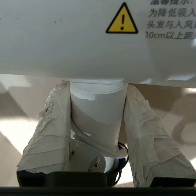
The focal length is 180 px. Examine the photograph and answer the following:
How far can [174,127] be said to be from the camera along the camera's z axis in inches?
6.37

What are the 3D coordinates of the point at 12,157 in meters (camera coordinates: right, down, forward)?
(-0.090, 0.062, 0.177)

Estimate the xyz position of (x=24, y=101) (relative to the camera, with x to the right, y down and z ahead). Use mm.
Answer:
(-67, 3, 155)

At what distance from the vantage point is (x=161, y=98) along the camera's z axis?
0.15m

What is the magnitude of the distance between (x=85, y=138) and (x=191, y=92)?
3.59 inches

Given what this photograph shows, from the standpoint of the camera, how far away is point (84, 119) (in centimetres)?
11.3

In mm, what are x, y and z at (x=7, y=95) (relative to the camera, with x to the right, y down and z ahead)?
(-83, -3, 153)

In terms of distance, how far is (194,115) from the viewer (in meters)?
0.15

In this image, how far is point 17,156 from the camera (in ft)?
0.60

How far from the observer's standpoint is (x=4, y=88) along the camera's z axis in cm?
14.9

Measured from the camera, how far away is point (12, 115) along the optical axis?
0.543ft

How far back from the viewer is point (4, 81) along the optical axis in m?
0.14

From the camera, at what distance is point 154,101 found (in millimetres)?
151
